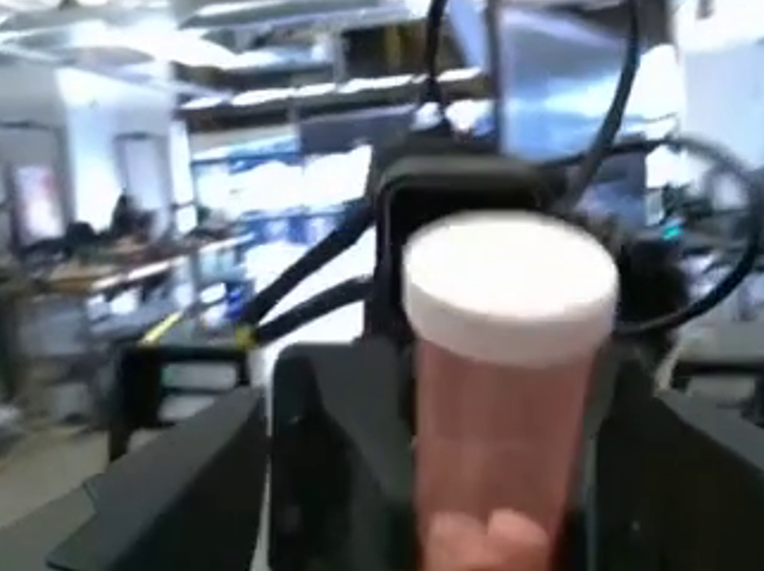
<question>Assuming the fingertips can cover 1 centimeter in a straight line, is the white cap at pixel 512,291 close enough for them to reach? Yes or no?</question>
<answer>no</answer>
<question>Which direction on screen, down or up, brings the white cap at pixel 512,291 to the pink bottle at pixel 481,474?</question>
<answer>down</answer>
